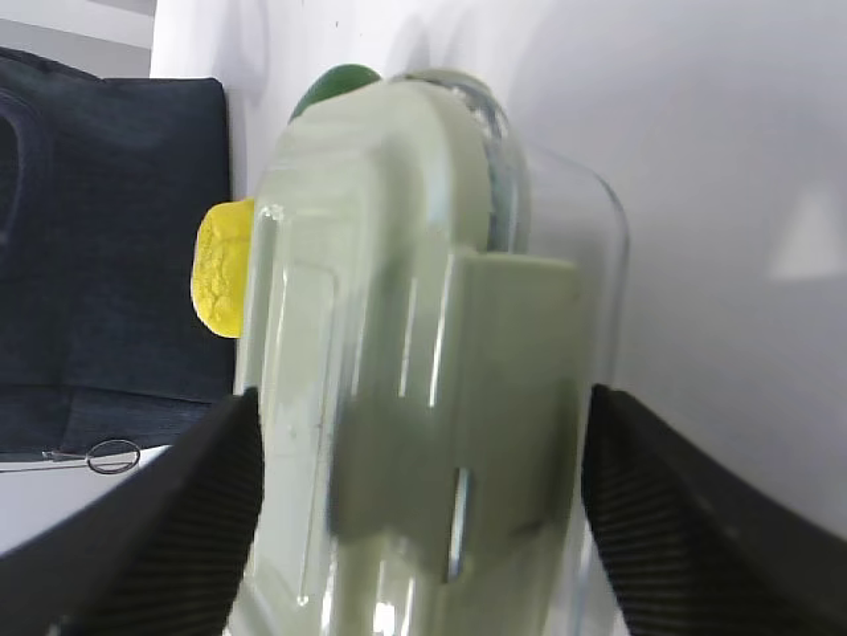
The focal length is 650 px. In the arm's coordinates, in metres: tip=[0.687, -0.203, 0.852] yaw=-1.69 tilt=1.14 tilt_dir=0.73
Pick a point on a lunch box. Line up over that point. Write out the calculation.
Lunch box: pixel (424, 359)
Where the gripper would land: (420, 430)
Offset right in the picture ≈ 0.014 m
Offset up in the picture ≈ 0.012 m
Picture right, in the arm's axes = (cos(yaw), sin(yaw)) = (cos(-1.69), sin(-1.69)) = (-0.119, -0.993)
Picture up, in the arm's axes = (-sin(yaw), cos(yaw)) = (0.993, -0.119)
Move = offset right × picture right + offset up × picture up = 0.014 × (-0.119, -0.993) + 0.012 × (0.993, -0.119) = (0.010, -0.015) m
New position = tip + move = (0.687, -0.203) + (0.010, -0.015) = (0.697, -0.218) m
Distance to move = √(0.010² + (-0.015)²) = 0.018 m
Lined up to begin with (within 0.02 m)? 0.018 < 0.02, so yes
